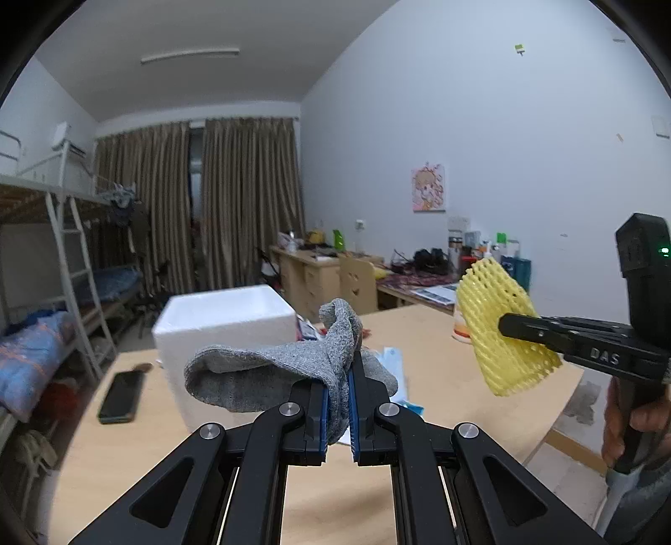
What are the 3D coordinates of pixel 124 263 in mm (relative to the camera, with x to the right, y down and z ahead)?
(-2947, -397, 2687)

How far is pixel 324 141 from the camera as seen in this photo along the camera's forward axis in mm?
2722

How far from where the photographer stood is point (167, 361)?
0.244 meters

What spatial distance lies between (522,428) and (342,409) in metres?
0.341

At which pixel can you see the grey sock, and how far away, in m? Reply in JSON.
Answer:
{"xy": [269, 372], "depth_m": 0.120}

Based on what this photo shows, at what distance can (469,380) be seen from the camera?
1.304 feet

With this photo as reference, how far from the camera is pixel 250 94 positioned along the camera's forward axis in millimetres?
2795

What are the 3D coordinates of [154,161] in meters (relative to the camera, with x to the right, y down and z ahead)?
(-2.515, -1.796, 2.573)

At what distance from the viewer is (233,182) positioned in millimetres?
3164

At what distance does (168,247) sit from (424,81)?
3463 millimetres

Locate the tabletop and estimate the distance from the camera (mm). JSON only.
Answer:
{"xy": [447, 381], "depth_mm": 407}

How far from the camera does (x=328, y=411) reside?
0.289ft

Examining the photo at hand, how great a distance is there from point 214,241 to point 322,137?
6.466 ft

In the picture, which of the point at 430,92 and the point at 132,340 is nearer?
the point at 430,92

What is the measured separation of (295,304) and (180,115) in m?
3.260

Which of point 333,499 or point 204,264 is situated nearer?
point 333,499

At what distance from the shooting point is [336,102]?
230.4 cm

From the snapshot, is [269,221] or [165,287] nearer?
[165,287]

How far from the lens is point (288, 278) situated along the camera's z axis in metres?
2.720
